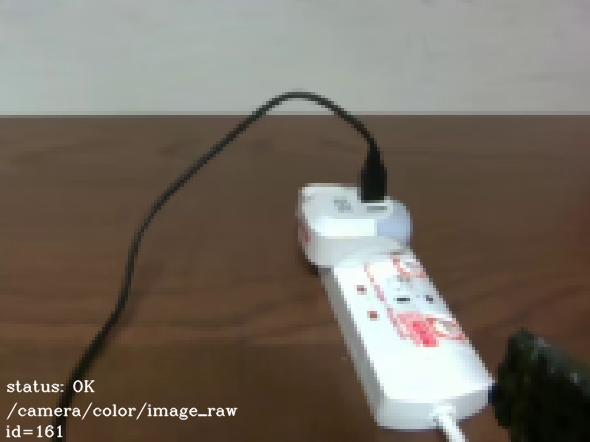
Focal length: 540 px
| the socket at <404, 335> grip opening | 65mm |
